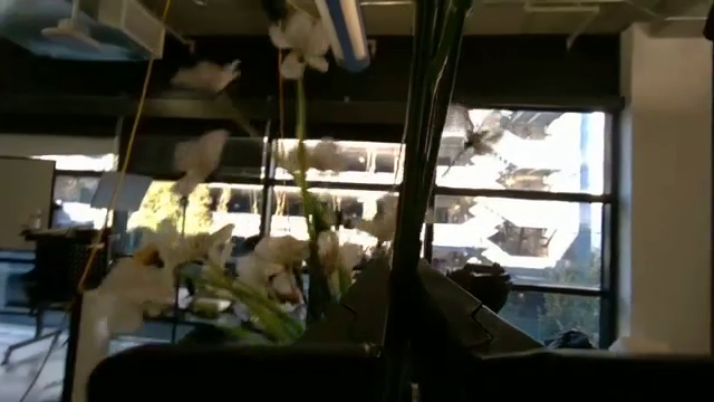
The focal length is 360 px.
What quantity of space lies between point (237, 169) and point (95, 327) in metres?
1.974

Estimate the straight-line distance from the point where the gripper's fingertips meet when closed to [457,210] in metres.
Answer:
3.392

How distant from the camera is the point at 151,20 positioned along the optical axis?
124.78 inches

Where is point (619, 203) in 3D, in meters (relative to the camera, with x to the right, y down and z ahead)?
(2.220, -0.007, 3.063)

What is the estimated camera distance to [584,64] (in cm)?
322.4

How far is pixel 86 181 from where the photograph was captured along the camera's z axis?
130.33 inches

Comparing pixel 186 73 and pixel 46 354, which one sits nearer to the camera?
pixel 46 354

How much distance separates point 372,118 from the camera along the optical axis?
10.701 feet

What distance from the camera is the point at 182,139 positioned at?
3503mm

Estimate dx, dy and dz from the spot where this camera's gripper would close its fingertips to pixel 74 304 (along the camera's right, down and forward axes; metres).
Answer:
(-1.399, 0.464, 1.624)

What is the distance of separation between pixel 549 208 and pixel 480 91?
124.3 centimetres

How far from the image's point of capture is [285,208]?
3.360 m

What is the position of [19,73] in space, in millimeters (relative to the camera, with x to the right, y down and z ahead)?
(-3298, -1271, 3466)

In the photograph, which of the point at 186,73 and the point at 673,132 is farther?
the point at 186,73

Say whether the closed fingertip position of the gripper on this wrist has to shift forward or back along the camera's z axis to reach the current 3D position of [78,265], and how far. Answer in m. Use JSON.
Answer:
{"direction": "forward", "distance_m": 1.754}

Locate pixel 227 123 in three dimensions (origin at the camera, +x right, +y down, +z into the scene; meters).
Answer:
(-1.287, -0.783, 3.476)

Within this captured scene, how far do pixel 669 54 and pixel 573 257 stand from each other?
73.37 inches

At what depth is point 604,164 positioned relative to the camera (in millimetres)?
3199

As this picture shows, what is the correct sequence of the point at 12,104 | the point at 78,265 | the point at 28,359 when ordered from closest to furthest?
1. the point at 78,265
2. the point at 28,359
3. the point at 12,104

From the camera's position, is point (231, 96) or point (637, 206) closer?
point (637, 206)

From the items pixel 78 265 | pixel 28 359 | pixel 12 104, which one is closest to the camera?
pixel 78 265

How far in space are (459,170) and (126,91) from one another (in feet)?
10.643

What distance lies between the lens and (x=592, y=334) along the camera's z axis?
3111 millimetres

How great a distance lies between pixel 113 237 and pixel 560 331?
3451mm

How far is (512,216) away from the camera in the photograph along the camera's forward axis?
10.875 feet

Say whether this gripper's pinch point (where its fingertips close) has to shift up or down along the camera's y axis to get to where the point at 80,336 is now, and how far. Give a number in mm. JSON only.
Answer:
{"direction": "down", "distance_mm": 604}

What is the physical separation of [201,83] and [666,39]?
163.67 inches
